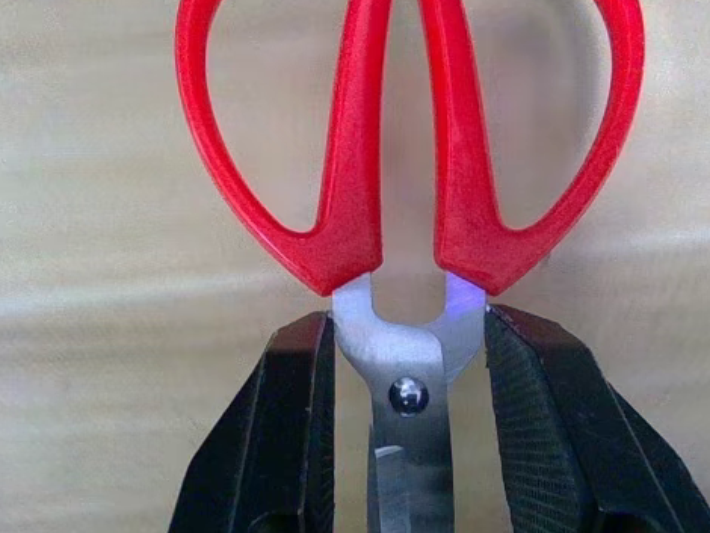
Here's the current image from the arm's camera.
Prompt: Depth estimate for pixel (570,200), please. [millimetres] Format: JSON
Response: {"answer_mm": 116}

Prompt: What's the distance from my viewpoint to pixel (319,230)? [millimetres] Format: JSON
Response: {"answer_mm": 102}

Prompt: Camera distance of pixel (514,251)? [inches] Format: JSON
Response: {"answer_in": 4.2}

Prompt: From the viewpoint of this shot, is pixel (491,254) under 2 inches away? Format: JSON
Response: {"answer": false}

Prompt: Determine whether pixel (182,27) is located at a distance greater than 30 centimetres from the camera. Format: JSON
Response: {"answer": false}

